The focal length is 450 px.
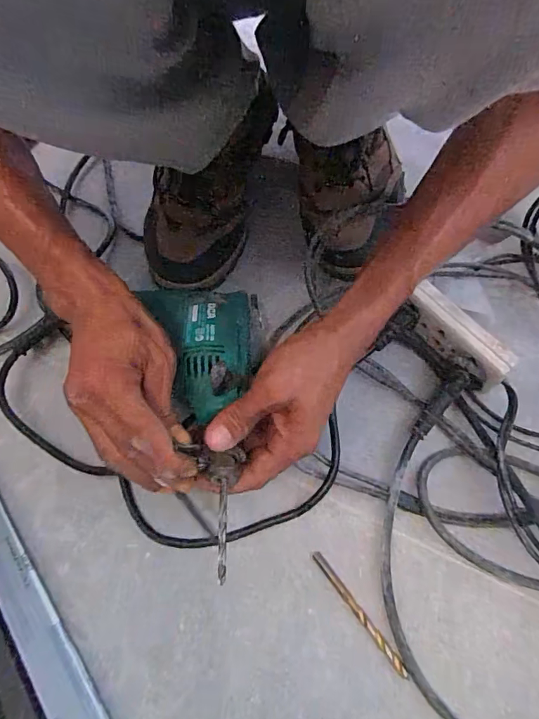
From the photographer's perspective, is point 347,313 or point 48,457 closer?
point 347,313

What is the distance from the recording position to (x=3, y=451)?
1.253 ft

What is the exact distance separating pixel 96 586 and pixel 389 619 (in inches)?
8.41

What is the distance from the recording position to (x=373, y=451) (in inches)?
14.48

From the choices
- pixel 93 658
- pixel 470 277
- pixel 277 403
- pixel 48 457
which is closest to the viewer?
pixel 277 403

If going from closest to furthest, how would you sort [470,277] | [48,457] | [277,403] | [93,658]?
[277,403]
[93,658]
[48,457]
[470,277]

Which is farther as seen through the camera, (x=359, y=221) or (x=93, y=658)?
(x=359, y=221)

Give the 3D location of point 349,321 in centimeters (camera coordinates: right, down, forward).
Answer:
(5.2, -2.4, 28.9)

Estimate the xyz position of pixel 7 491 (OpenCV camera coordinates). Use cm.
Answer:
(-21.4, 10.8, 36.5)

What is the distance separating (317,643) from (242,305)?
0.866 feet

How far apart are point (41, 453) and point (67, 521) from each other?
6.4cm

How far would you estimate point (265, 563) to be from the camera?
0.334 metres

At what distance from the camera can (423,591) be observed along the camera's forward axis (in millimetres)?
322

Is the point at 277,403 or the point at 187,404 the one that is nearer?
the point at 277,403

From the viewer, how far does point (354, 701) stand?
0.969 feet

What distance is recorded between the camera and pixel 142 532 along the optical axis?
0.349 metres

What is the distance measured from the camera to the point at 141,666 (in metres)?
0.306

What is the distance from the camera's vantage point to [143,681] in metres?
0.302

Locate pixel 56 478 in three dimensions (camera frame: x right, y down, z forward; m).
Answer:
(-0.176, 0.099, 0.370)

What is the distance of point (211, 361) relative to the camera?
0.327m

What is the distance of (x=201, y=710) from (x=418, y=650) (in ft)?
0.493

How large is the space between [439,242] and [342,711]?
0.311m

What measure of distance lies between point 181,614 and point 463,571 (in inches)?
8.21
